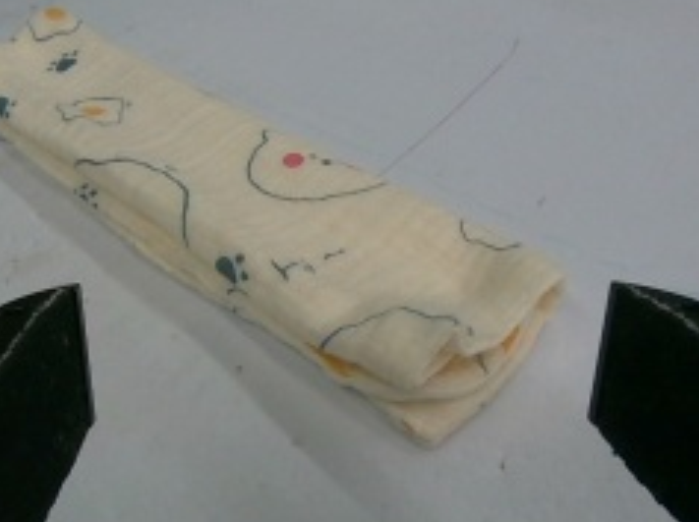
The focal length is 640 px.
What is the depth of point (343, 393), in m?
0.190
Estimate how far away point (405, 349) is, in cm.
16.0
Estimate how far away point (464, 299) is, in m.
0.185
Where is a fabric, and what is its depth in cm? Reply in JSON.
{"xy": [411, 299], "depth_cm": 17.9}
